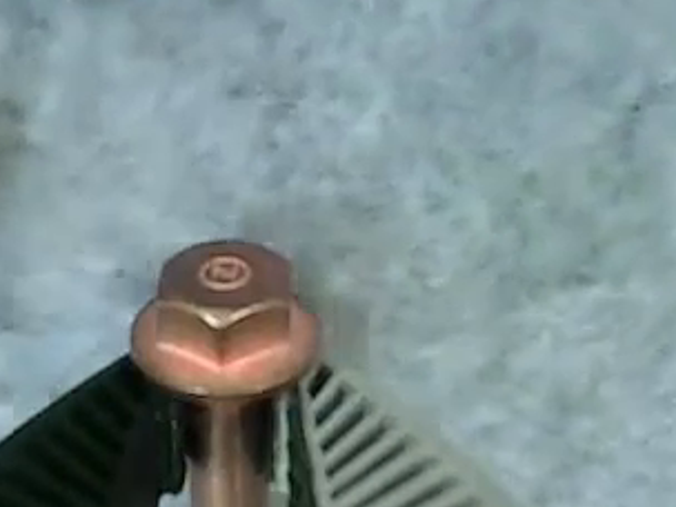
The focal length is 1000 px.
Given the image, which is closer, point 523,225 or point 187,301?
point 187,301

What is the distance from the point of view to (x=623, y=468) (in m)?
0.161

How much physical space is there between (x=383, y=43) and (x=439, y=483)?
5.0 centimetres

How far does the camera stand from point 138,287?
0.408ft

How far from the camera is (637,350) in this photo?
0.490 ft

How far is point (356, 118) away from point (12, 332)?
5.0cm

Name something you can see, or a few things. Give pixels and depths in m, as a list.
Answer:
- copper-coloured hex-head bolt (223, 323): 0.109 m

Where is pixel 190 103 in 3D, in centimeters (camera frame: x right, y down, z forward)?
(-1.7, -1.7, 11.4)

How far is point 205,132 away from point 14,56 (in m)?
0.023

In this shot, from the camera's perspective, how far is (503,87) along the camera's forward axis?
0.404 ft

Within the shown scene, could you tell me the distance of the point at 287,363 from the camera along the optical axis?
11.3 centimetres

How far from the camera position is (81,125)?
112mm

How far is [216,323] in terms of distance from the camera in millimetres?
109

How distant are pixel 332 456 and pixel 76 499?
2.6 cm

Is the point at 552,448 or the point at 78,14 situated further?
the point at 552,448

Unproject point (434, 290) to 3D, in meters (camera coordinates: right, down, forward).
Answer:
(0.013, 0.005, 0.135)

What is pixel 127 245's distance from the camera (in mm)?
121

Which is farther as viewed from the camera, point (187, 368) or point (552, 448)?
point (552, 448)
